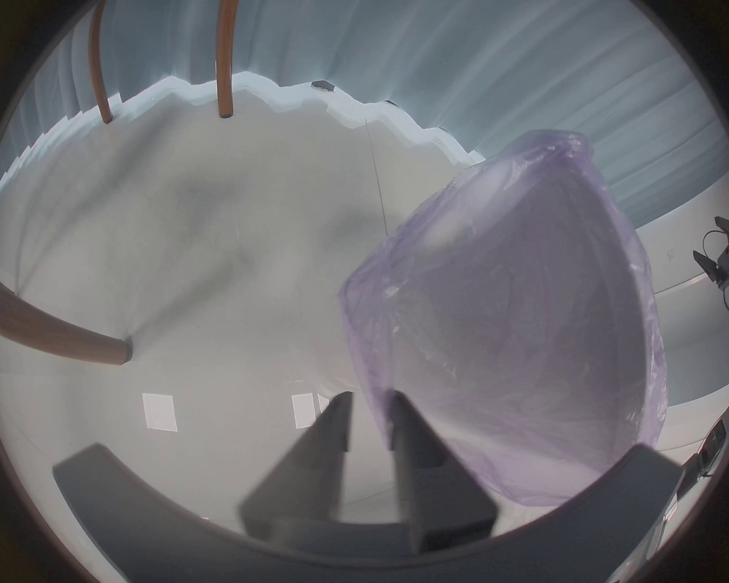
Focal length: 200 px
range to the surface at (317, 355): 22.1 centimeters.
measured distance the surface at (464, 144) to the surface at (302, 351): 75.9 centimeters.
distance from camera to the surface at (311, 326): 22.7 centimeters.
